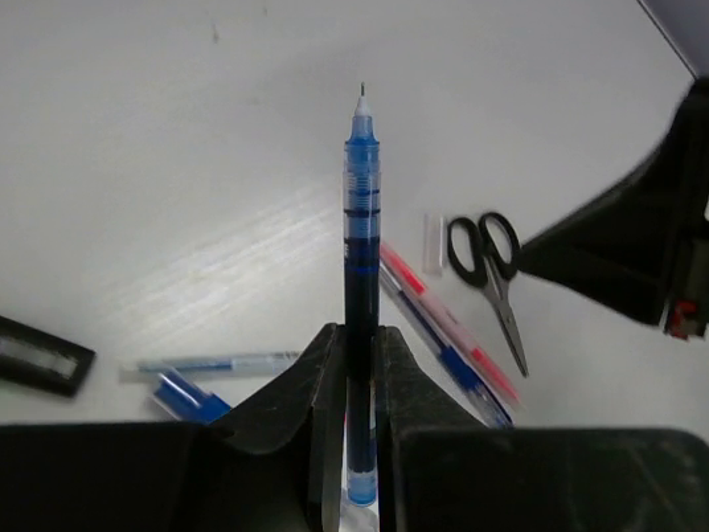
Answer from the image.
Measure the surface at 447,46 to the surface at 292,197, straight line. (in millimeters) Just the number.

200

What distance separates the surface at 531,86 from the surface at 312,510 (millimeters)? Just the number.

443

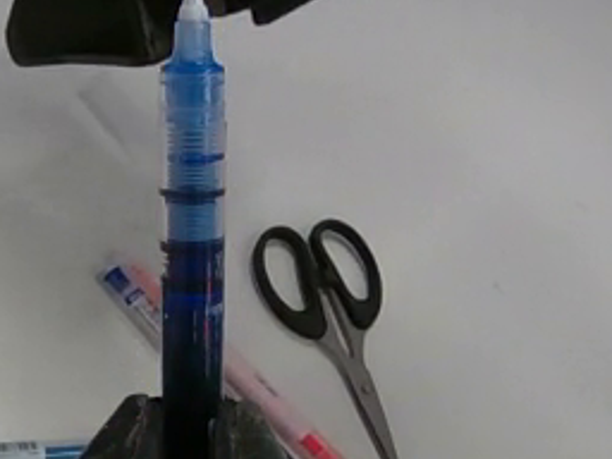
Measure the surface at 429,32 to the surface at 130,268, straight line. (in millimeters) Just the number.

251

What distance separates the surface at 381,240 from the surface at 357,323 (millimeters)? Just the number.

51

